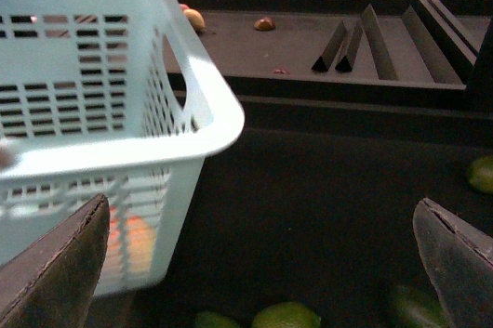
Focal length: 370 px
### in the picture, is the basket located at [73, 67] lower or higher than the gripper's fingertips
Higher

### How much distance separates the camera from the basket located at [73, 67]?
Around 15.8 in

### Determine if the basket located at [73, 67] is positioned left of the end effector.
Yes

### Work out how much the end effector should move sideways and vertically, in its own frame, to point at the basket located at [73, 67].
7.1 in to the left, then 3.0 in down

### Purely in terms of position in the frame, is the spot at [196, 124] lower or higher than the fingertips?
Higher

